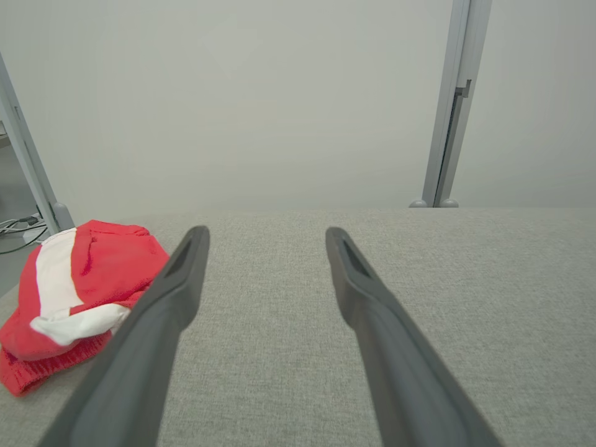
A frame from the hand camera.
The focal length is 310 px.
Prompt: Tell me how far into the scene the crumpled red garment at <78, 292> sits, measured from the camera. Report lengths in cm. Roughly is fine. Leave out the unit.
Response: 24

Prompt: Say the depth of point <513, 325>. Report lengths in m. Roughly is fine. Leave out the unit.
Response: 0.24

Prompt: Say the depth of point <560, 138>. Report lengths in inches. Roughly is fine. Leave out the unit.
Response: 26

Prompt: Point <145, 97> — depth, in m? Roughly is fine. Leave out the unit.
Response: 0.64

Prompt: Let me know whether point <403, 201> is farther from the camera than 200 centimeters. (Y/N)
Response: N

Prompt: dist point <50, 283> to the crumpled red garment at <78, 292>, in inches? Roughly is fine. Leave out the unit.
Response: 2

